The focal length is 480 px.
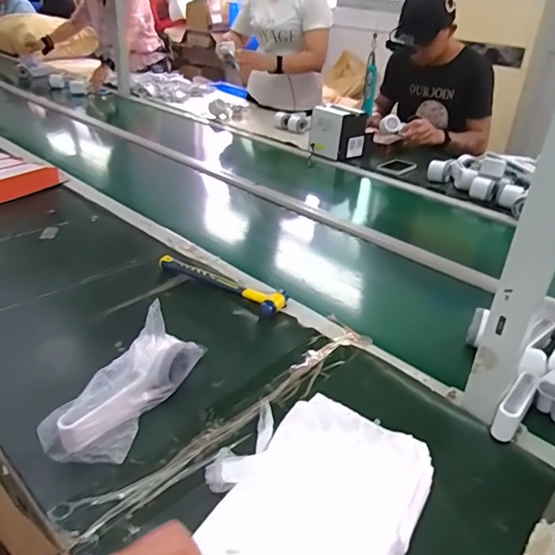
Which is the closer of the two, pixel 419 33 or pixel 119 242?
pixel 119 242

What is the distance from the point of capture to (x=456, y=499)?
494mm

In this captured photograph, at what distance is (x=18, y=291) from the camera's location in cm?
77.7

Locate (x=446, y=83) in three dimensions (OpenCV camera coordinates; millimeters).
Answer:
(617, -707, 1707)

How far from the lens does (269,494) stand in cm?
43.3

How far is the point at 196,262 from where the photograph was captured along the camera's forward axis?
0.868 m

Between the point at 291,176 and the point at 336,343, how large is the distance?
1412 mm

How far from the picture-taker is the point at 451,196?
1272 millimetres

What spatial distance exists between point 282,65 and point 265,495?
1769 mm

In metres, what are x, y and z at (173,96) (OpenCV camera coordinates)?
(-0.443, -0.779, 2.053)

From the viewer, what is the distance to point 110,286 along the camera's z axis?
2.653 ft

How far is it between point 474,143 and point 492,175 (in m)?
0.581

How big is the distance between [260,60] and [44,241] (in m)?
1.330

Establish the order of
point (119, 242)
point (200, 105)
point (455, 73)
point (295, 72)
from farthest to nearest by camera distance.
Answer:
point (200, 105) → point (295, 72) → point (455, 73) → point (119, 242)

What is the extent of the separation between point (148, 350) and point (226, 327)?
0.175 metres

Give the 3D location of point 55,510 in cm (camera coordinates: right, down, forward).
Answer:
(-20.8, 21.8, 46.6)

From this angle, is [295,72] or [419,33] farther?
[295,72]

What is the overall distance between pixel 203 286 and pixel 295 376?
0.837 ft

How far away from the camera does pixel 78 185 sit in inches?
46.89

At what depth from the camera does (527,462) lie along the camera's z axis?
524 mm

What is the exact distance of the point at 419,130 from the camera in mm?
1577

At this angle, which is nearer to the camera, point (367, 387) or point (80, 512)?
point (80, 512)

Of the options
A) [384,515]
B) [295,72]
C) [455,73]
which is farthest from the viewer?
[295,72]
